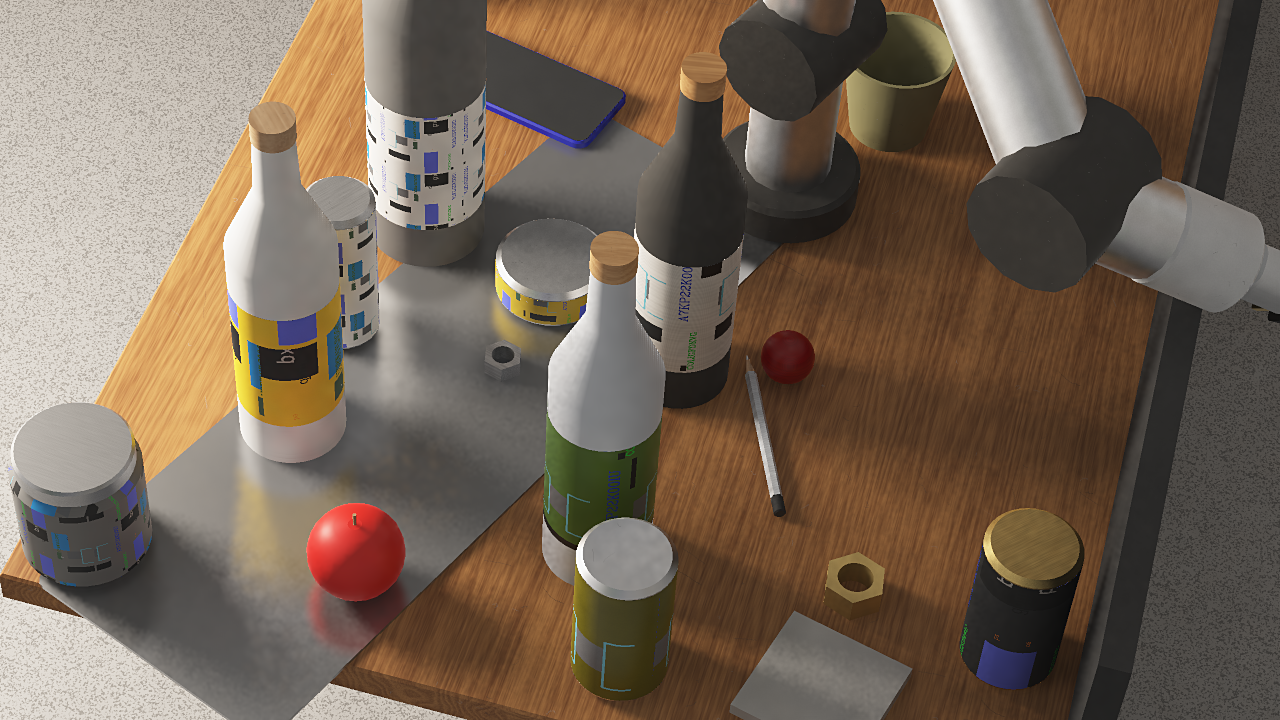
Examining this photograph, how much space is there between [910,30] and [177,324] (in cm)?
62.5

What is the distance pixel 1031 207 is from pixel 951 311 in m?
0.403

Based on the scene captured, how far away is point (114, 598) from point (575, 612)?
0.323 metres

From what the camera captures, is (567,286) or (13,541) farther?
(13,541)

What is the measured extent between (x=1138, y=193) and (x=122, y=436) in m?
0.683

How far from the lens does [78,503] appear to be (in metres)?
1.796

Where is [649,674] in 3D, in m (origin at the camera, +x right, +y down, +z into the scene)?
(0.006, 0.208, 1.810)

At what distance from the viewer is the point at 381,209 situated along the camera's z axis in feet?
6.729

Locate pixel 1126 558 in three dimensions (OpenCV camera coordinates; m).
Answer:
(0.293, 0.120, 1.650)

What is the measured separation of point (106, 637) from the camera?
2.601 metres

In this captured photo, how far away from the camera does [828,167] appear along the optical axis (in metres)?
2.109

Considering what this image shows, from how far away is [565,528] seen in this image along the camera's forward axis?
1.848 meters

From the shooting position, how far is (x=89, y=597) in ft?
6.099

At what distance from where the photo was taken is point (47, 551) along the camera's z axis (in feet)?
6.017

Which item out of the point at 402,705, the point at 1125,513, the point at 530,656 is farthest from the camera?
the point at 402,705

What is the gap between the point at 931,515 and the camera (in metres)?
1.946

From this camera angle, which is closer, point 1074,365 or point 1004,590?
point 1004,590
